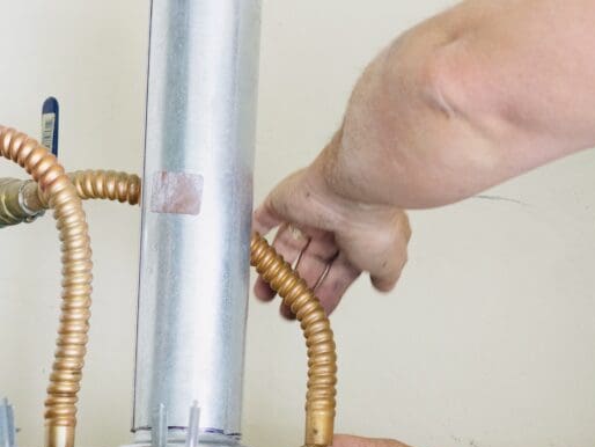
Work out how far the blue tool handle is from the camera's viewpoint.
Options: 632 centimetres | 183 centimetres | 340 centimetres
183 centimetres
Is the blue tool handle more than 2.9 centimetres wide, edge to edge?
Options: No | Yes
No
